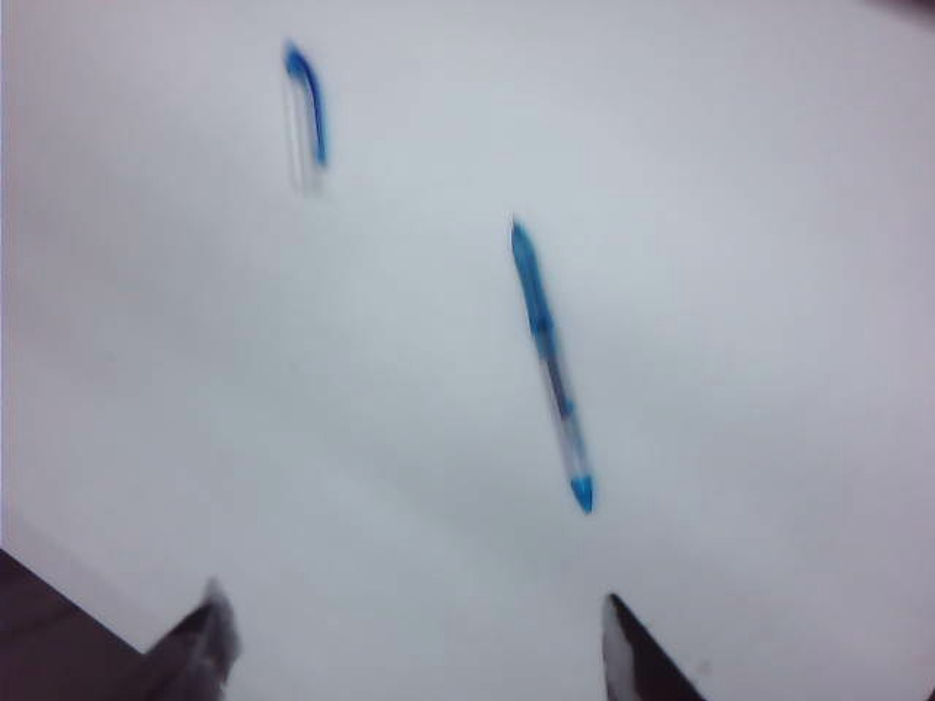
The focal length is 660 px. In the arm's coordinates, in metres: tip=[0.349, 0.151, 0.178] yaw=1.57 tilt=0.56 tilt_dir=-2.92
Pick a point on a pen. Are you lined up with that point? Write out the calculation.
Pen: at (523, 254)
Going straight down, the gripper lands at: (526, 426)
Error right in the picture ≈ -0.002 m
Error up in the picture ≈ 0.082 m
Picture right, in the arm's axes = (cos(yaw), sin(yaw)) = (cos(1.57), sin(1.57)) = (0.001, 1.000)
Picture up, in the arm's axes = (-sin(yaw), cos(yaw)) = (-1.000, 0.001)
Move = error right × picture right + error up × picture up = -0.002 × (0.001, 1.000) + 0.082 × (-1.000, 0.001) = (-0.082, -0.002) m
Target = tip + move = (0.349, 0.151) + (-0.082, -0.002) = (0.267, 0.149) m
Length of the move = √((-0.082)² + (-0.002)²) = 0.082 m
Lined up (within 0.02 m)? 0.082 ≥ 0.02, so no
